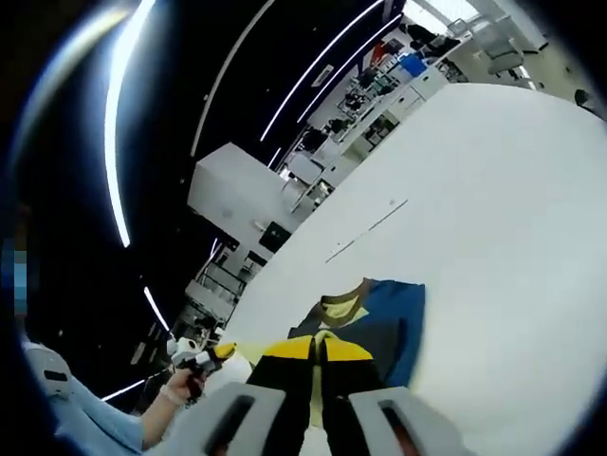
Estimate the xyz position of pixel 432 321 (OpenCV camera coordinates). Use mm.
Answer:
(134, 88, 186)

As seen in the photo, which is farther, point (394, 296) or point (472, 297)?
point (394, 296)

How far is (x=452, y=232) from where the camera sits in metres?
0.23

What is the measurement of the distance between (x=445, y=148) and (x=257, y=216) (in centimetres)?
284.8

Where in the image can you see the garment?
(396, 320)

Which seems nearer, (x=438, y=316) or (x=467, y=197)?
(x=438, y=316)

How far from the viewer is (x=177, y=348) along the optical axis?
1.118ft

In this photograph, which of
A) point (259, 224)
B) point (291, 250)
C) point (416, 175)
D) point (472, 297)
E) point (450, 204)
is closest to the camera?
point (472, 297)

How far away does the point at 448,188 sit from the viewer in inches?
11.18

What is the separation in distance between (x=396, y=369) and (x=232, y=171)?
3.30m

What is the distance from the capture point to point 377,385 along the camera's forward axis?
6.4 cm

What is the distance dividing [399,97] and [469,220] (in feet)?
6.86

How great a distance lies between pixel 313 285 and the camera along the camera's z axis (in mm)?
552

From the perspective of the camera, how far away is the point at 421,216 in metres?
0.32

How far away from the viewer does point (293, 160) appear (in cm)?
237.2

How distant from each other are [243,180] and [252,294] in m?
2.16

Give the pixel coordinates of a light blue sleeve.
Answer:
[76, 418]

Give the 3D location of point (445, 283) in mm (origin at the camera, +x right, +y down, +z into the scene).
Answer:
(158, 48, 201)

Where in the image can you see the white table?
[503, 190]

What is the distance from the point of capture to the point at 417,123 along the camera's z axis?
0.59m
